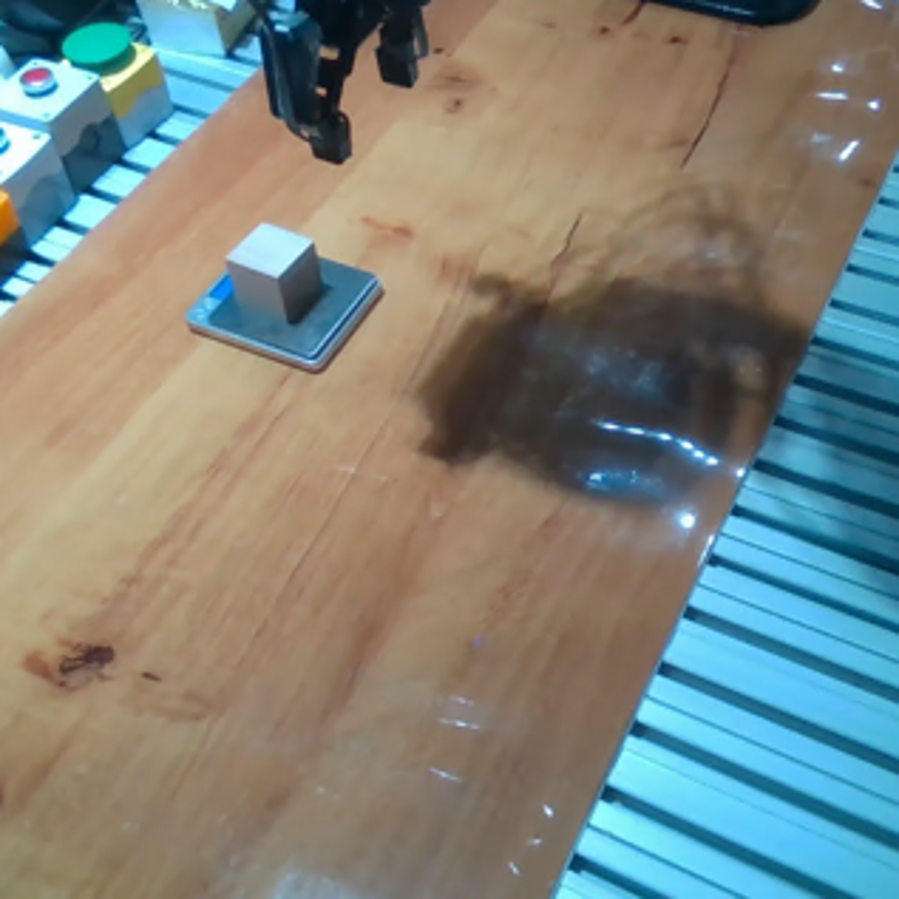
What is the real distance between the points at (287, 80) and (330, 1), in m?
0.051
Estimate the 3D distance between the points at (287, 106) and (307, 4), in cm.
6.0
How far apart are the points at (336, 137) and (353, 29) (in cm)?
6.9
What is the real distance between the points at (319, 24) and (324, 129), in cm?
6.6
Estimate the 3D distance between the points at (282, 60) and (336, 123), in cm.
6.0
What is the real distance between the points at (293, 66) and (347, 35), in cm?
4.4
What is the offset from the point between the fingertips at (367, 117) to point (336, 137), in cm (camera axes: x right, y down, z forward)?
-1.3, 2.2, -4.6
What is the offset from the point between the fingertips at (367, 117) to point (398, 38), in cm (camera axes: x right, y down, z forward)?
2.0, -5.1, -0.3
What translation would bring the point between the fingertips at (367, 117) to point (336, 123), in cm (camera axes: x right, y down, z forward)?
-1.2, 1.5, -5.4
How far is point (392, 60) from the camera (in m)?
0.858
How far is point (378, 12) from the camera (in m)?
0.793
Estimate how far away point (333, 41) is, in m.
0.762
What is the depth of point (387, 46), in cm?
85.1
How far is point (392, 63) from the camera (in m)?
0.859
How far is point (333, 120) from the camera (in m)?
0.788
